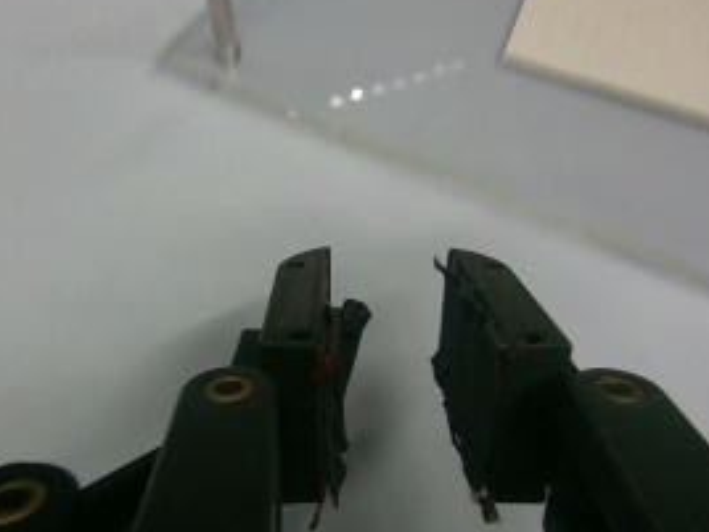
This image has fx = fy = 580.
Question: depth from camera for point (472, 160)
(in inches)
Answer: 6.3 in.

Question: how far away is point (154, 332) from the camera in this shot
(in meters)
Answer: 0.127 m.

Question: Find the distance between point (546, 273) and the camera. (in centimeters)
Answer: 14.2 cm.

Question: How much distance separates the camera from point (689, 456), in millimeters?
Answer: 62 mm.

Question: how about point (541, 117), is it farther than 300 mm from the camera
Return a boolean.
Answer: False

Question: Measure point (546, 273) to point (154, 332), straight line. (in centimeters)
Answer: 9.3 cm.

